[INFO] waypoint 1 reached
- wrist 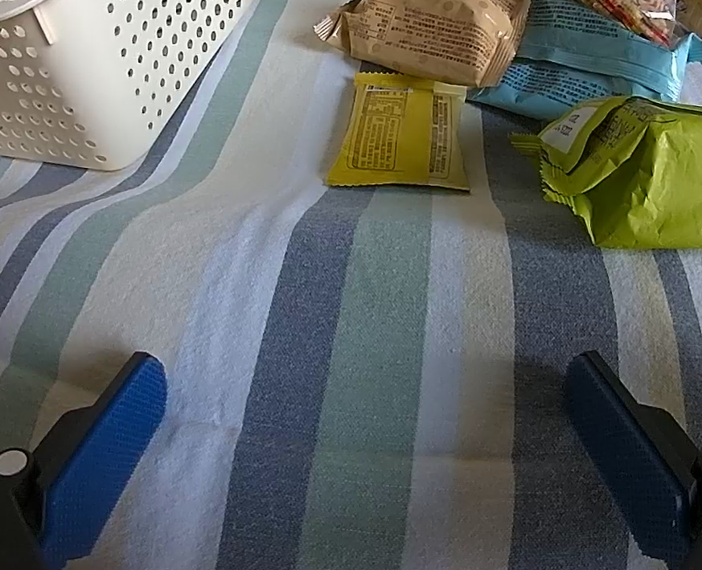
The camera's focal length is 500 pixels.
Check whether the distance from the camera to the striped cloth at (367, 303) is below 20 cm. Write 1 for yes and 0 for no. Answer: 1
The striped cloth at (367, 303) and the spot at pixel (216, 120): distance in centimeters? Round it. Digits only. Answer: 14
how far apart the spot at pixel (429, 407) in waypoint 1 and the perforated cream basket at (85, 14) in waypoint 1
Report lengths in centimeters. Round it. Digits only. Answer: 17
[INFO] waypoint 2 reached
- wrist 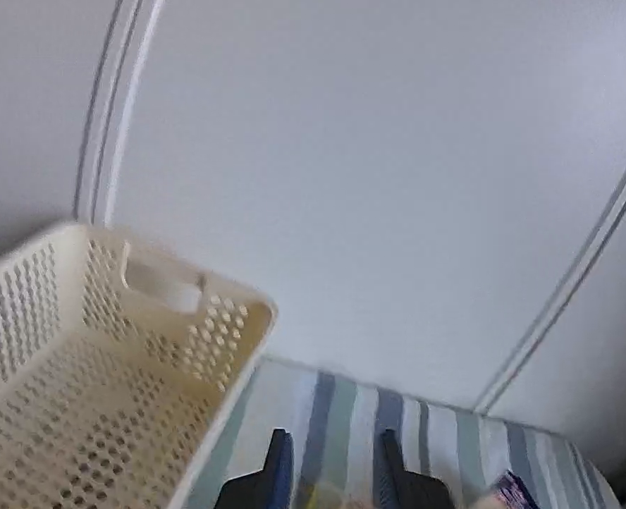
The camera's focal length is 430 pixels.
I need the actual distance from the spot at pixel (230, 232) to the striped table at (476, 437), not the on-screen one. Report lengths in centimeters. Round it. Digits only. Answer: 32
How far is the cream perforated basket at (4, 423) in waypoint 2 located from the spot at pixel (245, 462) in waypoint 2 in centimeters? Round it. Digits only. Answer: 19
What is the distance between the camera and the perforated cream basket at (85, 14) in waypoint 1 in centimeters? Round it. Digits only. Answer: 14
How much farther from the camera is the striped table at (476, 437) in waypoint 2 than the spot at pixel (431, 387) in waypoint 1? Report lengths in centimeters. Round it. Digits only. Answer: 29
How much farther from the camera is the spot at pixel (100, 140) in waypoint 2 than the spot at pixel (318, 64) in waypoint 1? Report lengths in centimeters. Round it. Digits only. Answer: 9
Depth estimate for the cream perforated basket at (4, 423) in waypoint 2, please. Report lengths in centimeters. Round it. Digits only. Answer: 23
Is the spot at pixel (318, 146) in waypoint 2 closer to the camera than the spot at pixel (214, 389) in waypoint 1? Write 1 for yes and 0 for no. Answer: 0
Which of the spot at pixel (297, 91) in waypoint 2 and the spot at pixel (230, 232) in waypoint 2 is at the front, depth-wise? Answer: spot at pixel (297, 91) in waypoint 2
